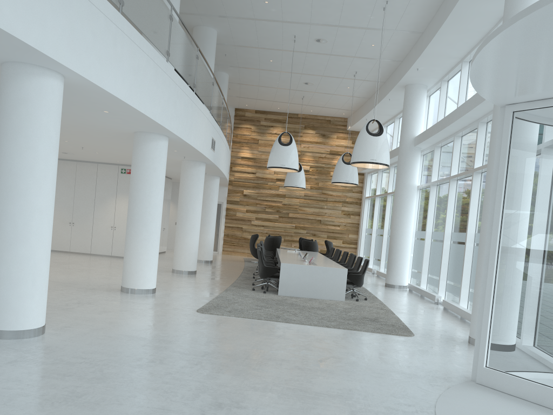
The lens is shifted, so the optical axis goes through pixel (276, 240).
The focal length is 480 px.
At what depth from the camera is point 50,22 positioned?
16.3ft

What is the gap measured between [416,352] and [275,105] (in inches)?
628

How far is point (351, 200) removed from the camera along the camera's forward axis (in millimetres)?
21842

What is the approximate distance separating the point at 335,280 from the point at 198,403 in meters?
6.95

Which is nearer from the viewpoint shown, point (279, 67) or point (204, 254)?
point (279, 67)

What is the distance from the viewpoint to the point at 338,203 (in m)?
21.8

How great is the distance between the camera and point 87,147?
12223mm

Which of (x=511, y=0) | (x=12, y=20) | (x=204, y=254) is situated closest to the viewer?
(x=12, y=20)

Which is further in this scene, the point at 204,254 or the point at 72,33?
the point at 204,254

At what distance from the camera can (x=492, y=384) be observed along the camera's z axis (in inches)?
207

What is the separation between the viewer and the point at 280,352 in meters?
5.94

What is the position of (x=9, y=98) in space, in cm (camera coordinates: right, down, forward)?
(-297, -158, 532)

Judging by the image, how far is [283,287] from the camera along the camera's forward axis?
10690 mm

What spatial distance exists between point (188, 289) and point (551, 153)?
7.46m

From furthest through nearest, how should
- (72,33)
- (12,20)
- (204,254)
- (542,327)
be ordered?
(204,254)
(72,33)
(542,327)
(12,20)

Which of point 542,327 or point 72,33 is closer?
point 542,327

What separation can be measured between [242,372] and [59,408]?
6.11 ft

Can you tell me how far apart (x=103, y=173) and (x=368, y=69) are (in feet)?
30.2

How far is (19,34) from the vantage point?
4.54m

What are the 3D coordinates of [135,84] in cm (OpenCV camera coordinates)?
(-207, -231, 706)

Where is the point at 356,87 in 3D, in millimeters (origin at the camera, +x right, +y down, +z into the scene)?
(2828, -5445, 17005)

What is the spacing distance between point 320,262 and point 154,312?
538 centimetres

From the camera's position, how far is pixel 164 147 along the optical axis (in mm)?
9316
